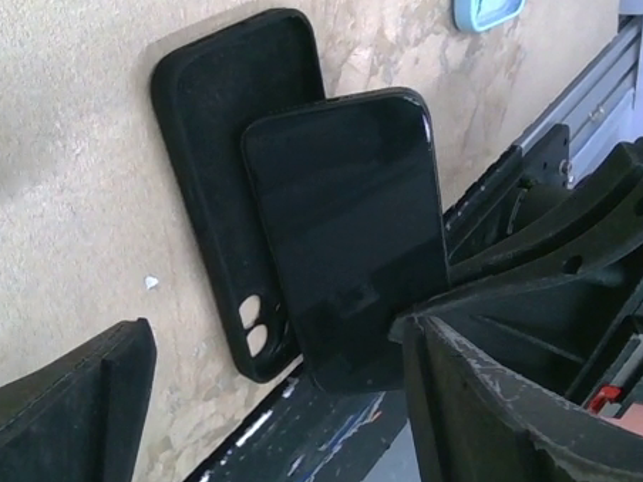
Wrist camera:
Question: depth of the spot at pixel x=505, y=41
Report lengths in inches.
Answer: It's about 15.7 in away.

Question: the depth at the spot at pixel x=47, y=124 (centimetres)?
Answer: The spot at pixel x=47, y=124 sits about 17.8 cm away.

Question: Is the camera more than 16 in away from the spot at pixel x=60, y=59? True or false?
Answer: False.

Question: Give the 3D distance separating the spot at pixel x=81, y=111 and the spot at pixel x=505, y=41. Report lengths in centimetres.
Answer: Approximately 30.3 cm.

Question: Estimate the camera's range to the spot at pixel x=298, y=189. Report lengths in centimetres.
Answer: That's 23.6 cm.

